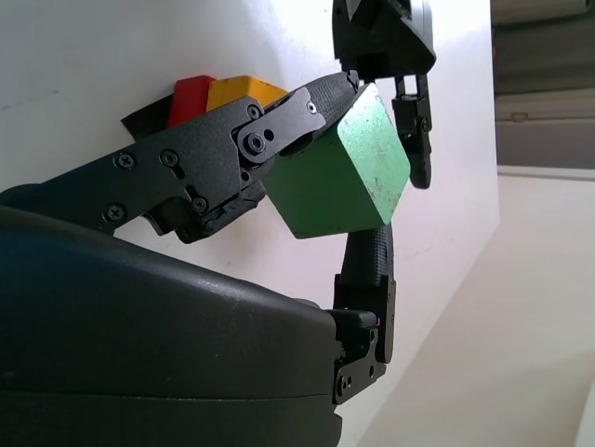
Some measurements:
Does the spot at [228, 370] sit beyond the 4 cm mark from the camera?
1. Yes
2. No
1
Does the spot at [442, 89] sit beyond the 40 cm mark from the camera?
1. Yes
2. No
1
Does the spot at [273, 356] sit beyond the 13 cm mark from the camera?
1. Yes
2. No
2
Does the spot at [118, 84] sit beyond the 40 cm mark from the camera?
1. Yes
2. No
2
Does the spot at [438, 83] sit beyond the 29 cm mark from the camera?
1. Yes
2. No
1
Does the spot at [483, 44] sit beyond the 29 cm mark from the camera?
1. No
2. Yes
2
